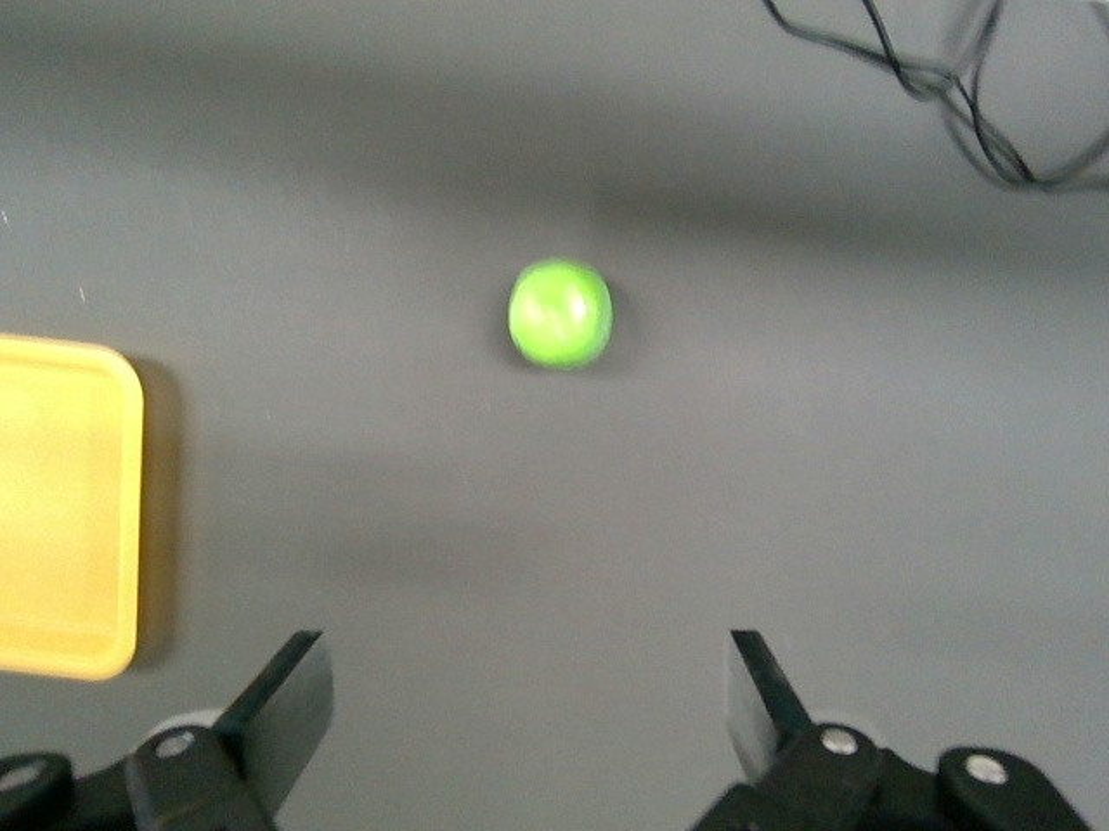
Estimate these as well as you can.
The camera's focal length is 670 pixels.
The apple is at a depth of 435 millimetres.
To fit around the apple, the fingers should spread 73 millimetres.
